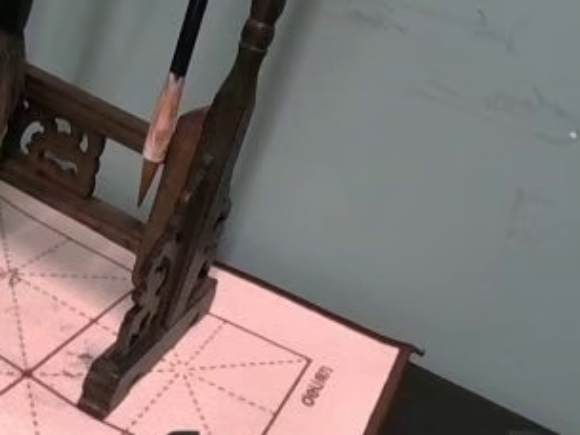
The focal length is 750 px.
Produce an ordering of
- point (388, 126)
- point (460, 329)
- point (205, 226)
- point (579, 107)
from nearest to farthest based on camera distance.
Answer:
point (205, 226) < point (579, 107) < point (388, 126) < point (460, 329)

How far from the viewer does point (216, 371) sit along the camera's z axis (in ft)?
1.179

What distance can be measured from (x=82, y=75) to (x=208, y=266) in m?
0.156

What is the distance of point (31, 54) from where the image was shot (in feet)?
1.472

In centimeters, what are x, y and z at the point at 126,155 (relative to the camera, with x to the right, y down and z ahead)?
(-9.5, -3.6, 44.1)

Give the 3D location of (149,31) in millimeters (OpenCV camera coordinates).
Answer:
(-78, -104, 420)

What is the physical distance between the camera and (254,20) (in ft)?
0.922

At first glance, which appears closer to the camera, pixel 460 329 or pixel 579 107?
pixel 579 107

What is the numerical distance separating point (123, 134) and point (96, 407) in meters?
0.113

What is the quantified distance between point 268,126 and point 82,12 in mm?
124

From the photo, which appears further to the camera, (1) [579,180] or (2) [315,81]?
(2) [315,81]

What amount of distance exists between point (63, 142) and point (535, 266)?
0.248 meters

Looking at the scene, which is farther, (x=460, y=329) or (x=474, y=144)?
(x=460, y=329)

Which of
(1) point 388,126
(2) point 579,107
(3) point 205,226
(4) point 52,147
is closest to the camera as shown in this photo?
(3) point 205,226

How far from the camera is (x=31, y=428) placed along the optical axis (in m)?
0.296

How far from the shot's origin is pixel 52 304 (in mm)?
362

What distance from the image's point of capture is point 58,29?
1.437ft

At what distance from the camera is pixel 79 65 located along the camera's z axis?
1.449 ft

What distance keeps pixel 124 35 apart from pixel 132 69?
0.064 feet

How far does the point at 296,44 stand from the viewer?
1.309 ft

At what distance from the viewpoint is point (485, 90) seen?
377 millimetres

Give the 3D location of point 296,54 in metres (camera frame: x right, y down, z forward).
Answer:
(0.004, -0.087, 0.401)

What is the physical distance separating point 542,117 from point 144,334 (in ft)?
0.722
